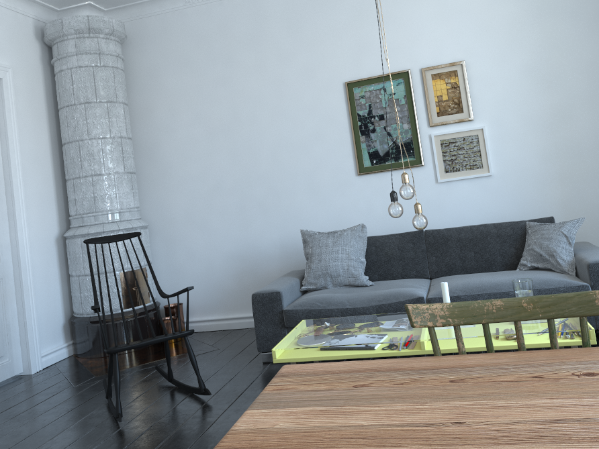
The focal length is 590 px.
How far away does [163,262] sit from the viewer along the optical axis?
557 cm

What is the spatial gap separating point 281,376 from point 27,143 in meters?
4.35

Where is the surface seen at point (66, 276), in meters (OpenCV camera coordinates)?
(-2.05, 0.46, 5.26)

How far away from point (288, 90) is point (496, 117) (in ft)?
5.81

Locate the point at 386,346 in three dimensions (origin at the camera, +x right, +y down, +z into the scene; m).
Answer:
(0.40, 0.56, 2.81)

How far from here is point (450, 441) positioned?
90 cm

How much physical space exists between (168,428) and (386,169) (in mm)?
2737

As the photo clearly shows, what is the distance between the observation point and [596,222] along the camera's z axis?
463 centimetres

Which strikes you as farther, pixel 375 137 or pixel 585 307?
pixel 375 137

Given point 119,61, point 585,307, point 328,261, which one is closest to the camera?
point 585,307

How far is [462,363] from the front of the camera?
1.24 m

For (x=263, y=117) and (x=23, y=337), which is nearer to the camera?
(x=23, y=337)

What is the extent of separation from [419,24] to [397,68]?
0.41 metres

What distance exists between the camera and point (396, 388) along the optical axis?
1.15 metres

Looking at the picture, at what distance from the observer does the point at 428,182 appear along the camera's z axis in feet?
16.1

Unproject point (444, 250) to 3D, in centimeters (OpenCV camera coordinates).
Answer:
(109, 19, 453)

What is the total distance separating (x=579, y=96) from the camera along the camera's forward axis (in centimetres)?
458

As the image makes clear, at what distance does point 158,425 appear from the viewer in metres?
3.23

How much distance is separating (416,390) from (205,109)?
4.57 metres

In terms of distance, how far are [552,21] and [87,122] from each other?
12.9 ft

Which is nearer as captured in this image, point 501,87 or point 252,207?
point 501,87

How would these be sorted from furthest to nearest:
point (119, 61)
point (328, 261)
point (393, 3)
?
point (119, 61) → point (393, 3) → point (328, 261)

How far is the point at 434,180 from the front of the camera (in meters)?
4.90
